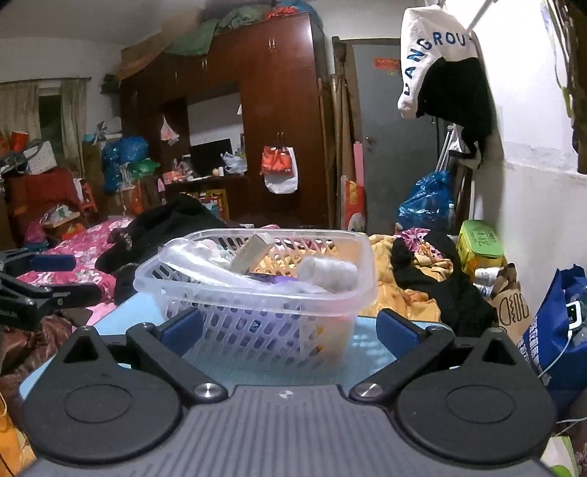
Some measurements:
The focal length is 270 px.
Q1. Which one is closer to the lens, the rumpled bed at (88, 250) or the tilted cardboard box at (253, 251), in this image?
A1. the tilted cardboard box

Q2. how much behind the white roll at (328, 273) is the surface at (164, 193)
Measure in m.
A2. approximately 2.74 m

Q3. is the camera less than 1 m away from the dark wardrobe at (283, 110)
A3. no

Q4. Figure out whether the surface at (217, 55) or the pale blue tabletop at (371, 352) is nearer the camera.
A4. the pale blue tabletop at (371, 352)

